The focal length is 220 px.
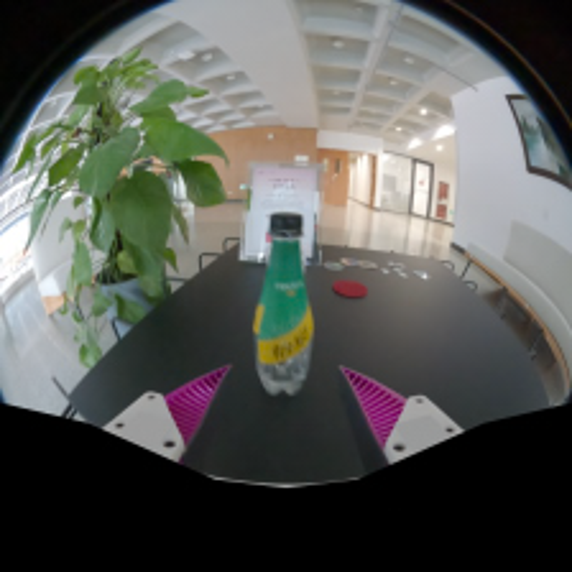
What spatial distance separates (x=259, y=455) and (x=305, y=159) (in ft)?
25.407

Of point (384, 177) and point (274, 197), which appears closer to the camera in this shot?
point (274, 197)

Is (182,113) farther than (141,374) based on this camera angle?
Yes

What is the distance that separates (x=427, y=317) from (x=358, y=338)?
0.204 meters

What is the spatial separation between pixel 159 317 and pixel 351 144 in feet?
25.959

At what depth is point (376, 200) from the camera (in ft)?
21.353

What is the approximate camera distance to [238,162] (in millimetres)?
6819

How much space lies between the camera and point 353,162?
21.082 ft

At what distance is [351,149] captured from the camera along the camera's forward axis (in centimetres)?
625.7

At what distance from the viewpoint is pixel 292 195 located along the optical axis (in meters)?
0.682

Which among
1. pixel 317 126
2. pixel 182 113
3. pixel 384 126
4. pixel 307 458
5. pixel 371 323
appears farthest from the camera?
pixel 317 126

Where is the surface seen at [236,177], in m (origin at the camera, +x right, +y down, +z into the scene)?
(-1.747, -3.769, 7.034)

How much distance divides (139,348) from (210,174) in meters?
0.636

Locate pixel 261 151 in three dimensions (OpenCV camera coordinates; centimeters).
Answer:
(-83.3, -453.8, 660.0)

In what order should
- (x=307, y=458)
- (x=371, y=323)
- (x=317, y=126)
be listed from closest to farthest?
1. (x=307, y=458)
2. (x=371, y=323)
3. (x=317, y=126)

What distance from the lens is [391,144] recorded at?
572.2 centimetres

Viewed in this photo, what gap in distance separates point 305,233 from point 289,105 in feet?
18.270

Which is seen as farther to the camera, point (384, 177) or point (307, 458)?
point (384, 177)

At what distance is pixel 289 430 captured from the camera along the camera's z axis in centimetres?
21.4

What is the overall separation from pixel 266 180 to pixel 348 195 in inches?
277.87

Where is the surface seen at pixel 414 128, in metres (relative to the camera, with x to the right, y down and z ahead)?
(3.822, -4.645, 4.471)

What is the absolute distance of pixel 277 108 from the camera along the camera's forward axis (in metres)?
4.364

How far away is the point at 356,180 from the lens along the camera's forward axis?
6617mm
